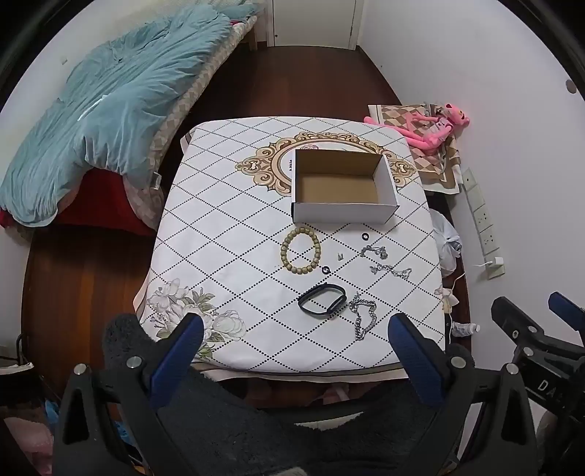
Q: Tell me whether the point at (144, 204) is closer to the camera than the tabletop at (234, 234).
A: nope
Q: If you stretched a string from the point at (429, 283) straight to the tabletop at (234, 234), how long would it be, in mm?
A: roughly 371 mm
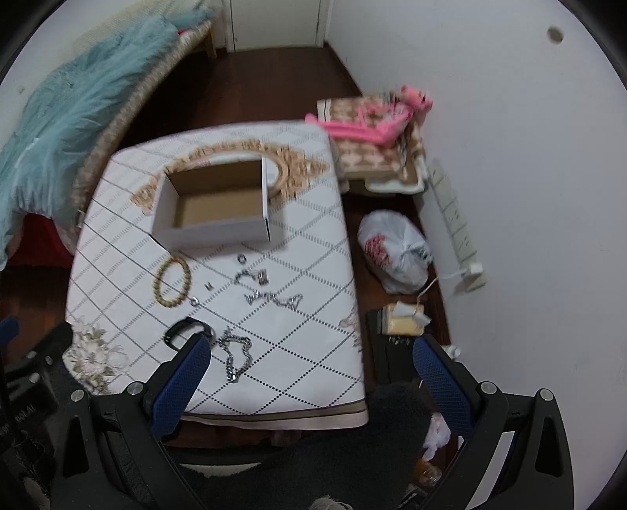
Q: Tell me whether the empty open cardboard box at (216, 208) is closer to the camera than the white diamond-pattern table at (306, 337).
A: nope
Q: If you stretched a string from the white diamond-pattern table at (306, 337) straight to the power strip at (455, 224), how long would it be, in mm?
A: roughly 585 mm
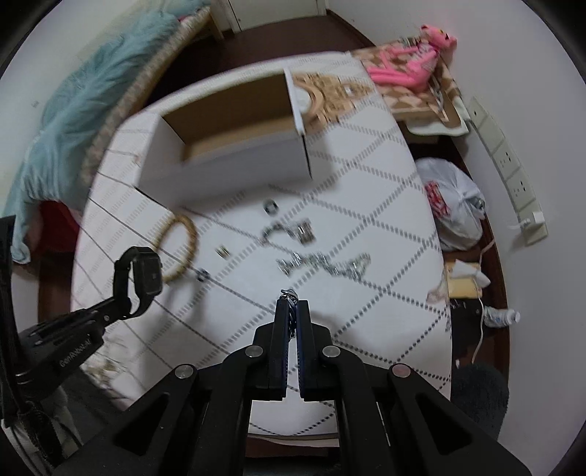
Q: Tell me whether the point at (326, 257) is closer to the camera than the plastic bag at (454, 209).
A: yep
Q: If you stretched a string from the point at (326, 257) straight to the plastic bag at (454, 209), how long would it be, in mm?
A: roughly 447 mm
